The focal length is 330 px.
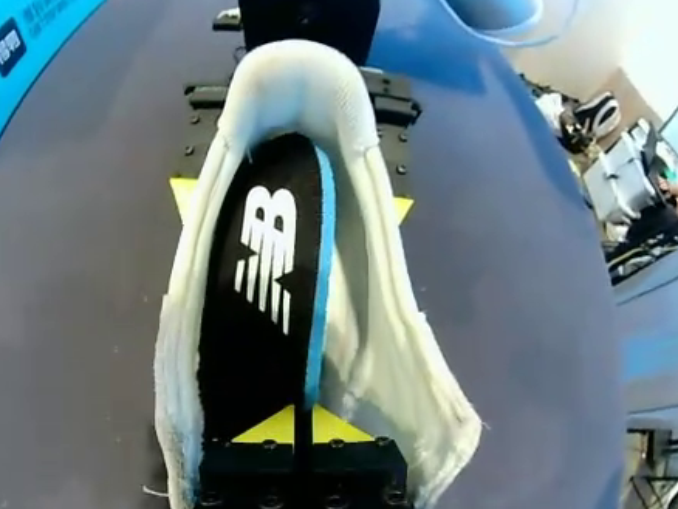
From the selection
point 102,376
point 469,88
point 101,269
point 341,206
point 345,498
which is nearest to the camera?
point 345,498

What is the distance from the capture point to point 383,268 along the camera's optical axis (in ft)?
0.35

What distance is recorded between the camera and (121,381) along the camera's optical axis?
14.2 centimetres

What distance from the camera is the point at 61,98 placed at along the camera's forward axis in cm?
20.9

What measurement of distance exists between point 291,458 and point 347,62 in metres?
0.12

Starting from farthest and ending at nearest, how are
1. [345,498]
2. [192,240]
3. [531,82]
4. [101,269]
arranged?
1. [531,82]
2. [101,269]
3. [192,240]
4. [345,498]

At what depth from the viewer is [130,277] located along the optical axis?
0.546 ft

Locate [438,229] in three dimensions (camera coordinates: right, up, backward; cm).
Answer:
(7.2, 1.8, -22.8)

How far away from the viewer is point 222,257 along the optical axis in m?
0.11

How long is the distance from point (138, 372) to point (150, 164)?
5.61 inches

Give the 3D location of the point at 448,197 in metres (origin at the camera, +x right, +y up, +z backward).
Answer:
(0.085, 0.045, -0.243)

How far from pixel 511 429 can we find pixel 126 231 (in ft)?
0.95

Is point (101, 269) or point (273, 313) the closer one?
point (273, 313)

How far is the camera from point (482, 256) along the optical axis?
0.23 meters

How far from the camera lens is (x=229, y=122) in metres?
0.09

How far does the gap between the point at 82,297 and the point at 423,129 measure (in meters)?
0.29

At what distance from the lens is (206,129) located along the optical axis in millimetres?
154

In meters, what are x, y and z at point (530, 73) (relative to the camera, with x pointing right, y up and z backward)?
(1.468, 1.381, -1.885)

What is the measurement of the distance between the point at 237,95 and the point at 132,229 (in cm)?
14.0

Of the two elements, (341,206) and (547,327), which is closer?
(341,206)

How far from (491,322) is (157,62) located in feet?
1.22

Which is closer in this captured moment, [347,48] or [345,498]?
[345,498]

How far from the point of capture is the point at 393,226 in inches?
4.23
